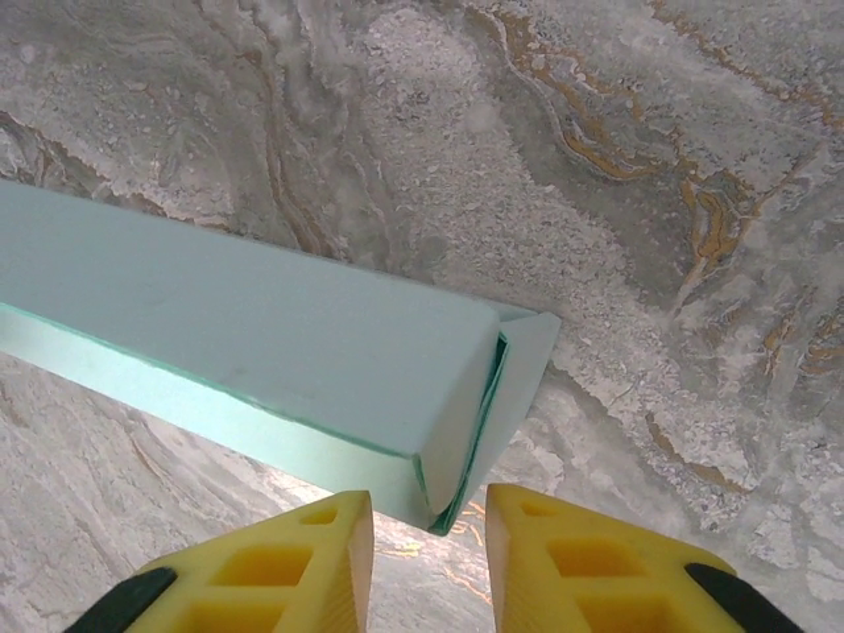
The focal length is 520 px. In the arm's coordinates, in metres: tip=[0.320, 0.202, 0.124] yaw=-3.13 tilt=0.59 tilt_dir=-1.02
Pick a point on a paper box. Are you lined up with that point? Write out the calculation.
Paper box: pixel (356, 379)
Going straight down, the gripper lands at: (435, 506)
Offset right in the picture ≈ -0.015 m
Offset up in the picture ≈ 0.024 m
Picture right, in the arm's axes = (cos(yaw), sin(yaw)) = (cos(-3.13), sin(-3.13)) = (-1.000, -0.012)
Picture up, in the arm's axes = (-sin(yaw), cos(yaw)) = (0.012, -1.000)
Move = offset right × picture right + offset up × picture up = -0.015 × (-1.000, -0.012) + 0.024 × (0.012, -1.000) = (0.015, -0.024) m
Goal = tip + move = (0.320, 0.202) + (0.015, -0.024) = (0.335, 0.178) m
Length of the move = √(0.015² + (-0.024)²) = 0.028 m
Lined up (within 0.02 m)? 0.028 ≥ 0.02, so no
